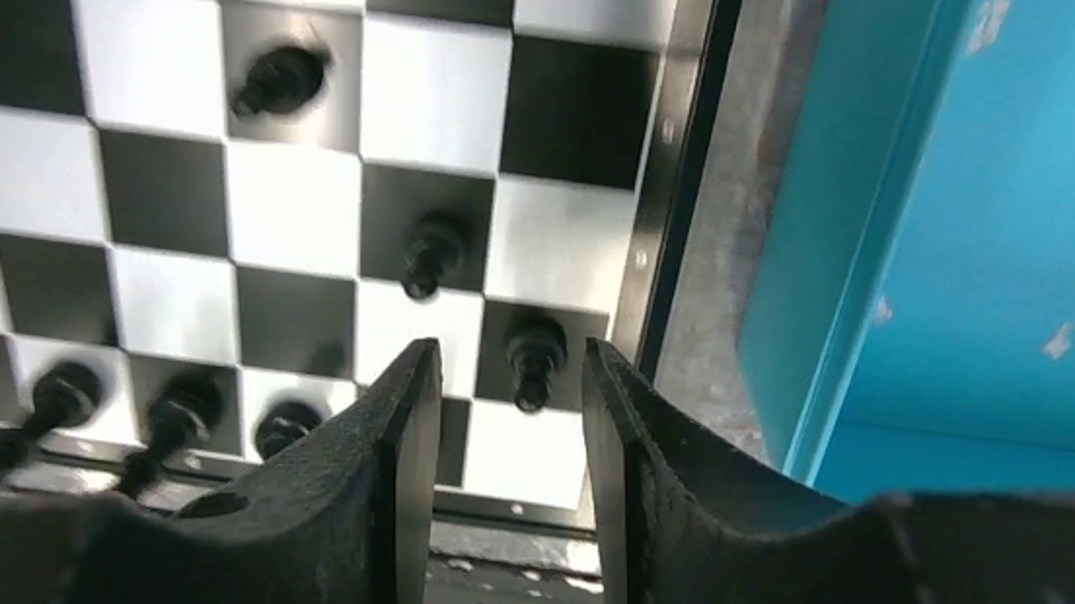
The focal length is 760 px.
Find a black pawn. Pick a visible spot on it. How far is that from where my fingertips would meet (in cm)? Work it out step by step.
Where the fingertips would meet: at (508, 359), depth ≈ 14.9 cm
Black pawn: at (534, 341), depth ≈ 18.7 cm
Forward = object depth - fingertip depth = 18.7 - 14.9 = 3.8 cm
Right of the fingertips ≈ 0.6 cm
Down from the fingertips ≈ 0.0 cm
Total distance = sqrt(forward^2 + right^2 + down^2) = sqrt(3.8^2 + 0.6^2 + 0.0^2) = 3.8 cm
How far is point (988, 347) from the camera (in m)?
0.201
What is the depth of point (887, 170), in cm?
13.0
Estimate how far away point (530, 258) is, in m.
0.183
